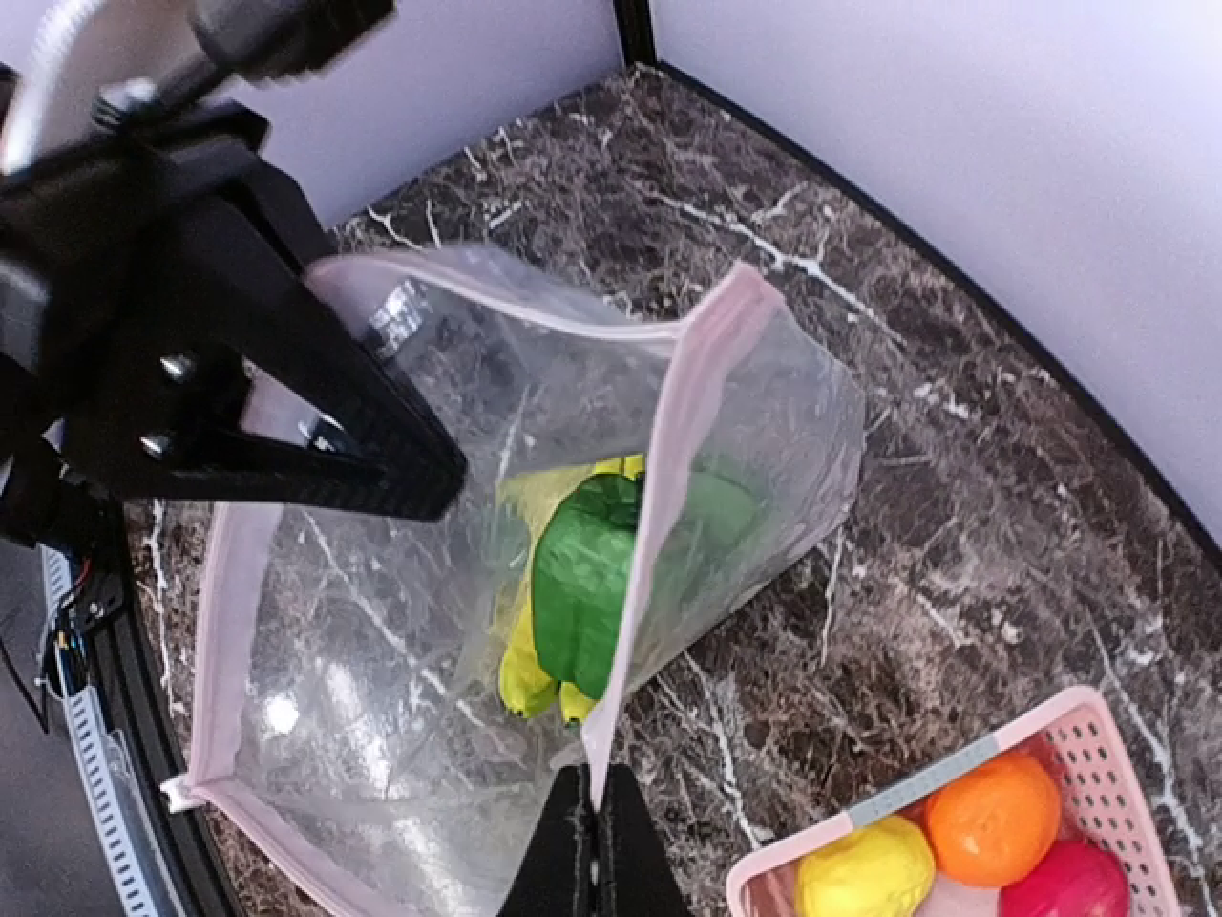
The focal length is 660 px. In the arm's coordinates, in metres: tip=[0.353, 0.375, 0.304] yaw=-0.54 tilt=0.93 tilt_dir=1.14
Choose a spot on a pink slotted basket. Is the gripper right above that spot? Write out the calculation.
Pink slotted basket: pixel (1072, 734)
Spot straight below the gripper: (672, 776)
Offset right in the image: about 0.223 m
Offset up in the image: about -0.008 m (as if seen from straight overhead; perspective puts the point's pixel above the landing spot)
Image right, in the arm's axes = (cos(yaw), sin(yaw)) = (cos(-0.54), sin(-0.54)) = (0.858, -0.514)
Image up, in the arm's axes = (-sin(yaw), cos(yaw)) = (0.514, 0.858)
Move = offset right * image right + offset up * image up = 0.223 * (0.858, -0.514) + (-0.008) * (0.514, 0.858) = (0.187, -0.121) m
Goal = tip + move = (0.353, 0.375) + (0.187, -0.121) = (0.540, 0.254) m
Distance to move = sqrt(0.187^2 + (-0.121)^2) = 0.223 m
Lined up (within 0.02 m)? 0.223 >= 0.02, so no
